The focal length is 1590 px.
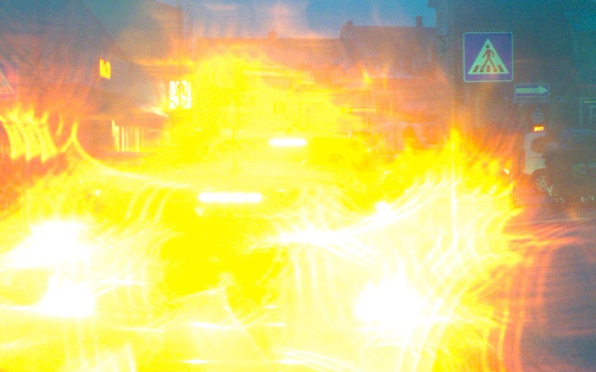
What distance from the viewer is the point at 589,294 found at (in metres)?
15.4

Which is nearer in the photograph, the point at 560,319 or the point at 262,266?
the point at 262,266

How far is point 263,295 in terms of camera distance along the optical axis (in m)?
6.01

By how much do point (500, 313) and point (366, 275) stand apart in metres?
8.57

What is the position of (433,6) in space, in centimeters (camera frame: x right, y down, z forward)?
(205, -269, 2399)

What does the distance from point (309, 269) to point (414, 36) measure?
724 inches

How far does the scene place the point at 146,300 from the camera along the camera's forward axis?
6000mm

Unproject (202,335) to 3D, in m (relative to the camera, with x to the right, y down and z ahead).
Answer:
(-0.36, 0.56, 5.98)

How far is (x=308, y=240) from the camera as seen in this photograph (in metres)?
6.10

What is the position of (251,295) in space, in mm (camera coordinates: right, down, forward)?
(-175, 411, 6009)

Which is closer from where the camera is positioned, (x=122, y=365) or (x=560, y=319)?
(x=122, y=365)

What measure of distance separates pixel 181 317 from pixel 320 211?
847 millimetres

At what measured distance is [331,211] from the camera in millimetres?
6202

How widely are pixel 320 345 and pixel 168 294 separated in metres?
0.60

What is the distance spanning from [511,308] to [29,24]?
18129 millimetres

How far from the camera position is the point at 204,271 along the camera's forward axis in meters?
6.04

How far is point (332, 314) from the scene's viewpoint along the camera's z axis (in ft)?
19.7

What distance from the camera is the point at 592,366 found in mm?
10696

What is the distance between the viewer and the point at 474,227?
2414 centimetres

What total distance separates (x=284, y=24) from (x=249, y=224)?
80 cm

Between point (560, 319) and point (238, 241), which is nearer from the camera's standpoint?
point (238, 241)
